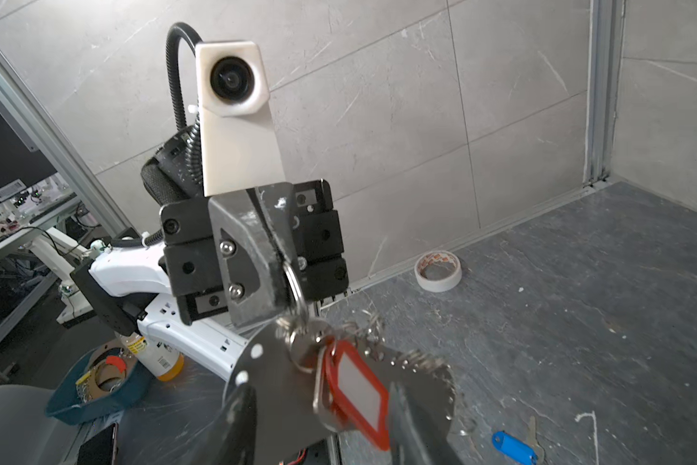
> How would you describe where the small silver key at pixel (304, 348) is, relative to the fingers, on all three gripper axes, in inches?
left: 0.2 inches / up: 0.2 inches / forward: 0.4 inches
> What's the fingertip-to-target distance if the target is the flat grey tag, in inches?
0.6 inches
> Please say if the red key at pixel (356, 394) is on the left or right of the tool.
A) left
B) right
B
